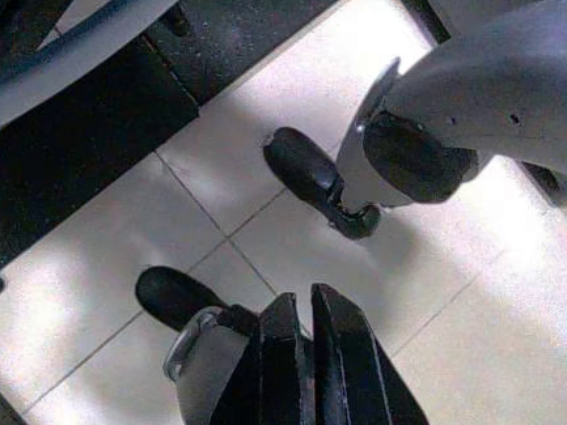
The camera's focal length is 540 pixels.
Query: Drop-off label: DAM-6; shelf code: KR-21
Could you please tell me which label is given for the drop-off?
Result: The drop-off label is DAM-6.
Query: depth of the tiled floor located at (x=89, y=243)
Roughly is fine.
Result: ~25 inches.
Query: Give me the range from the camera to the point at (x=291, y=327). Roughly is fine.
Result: ~4 inches.
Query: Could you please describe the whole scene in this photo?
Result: The camera looks down past a dark two-fingered gripper at a pale tiled floor. Two black feet with grey, rounded leg-like parts stand on the tiles, and there are black structures towards the upper left. The gripper doesn't appear to be holding anything.
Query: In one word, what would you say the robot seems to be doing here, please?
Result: Standing
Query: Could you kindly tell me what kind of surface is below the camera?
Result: It is a pale floor made of square tiles with thin grout lines.
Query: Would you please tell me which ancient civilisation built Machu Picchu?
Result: The Inca
